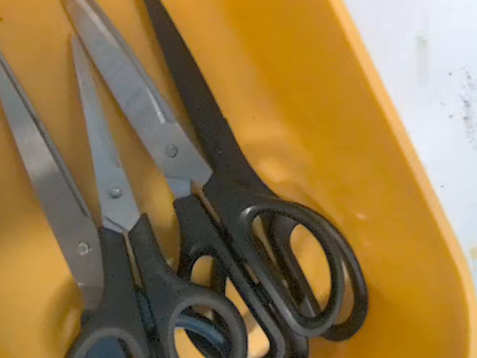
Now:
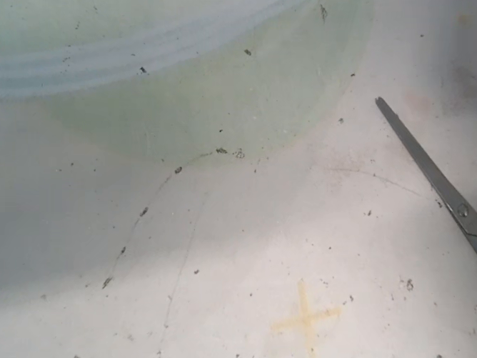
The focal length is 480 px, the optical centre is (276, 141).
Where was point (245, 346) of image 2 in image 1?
out of view
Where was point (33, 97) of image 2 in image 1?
out of view
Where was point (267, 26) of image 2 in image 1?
out of view
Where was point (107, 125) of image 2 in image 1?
out of view
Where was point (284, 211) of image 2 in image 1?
out of view
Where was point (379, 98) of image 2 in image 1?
out of view
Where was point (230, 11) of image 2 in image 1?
out of view
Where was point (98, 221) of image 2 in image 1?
out of view
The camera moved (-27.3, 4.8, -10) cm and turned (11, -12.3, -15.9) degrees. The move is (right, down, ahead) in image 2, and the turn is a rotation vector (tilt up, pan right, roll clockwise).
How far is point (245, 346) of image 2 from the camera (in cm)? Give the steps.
Match in image 1: out of view, so can't triangulate
Estimated depth ≈ 20.4 cm
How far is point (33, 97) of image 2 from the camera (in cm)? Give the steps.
Match in image 1: out of view, so can't triangulate
Estimated depth ≈ 20.1 cm
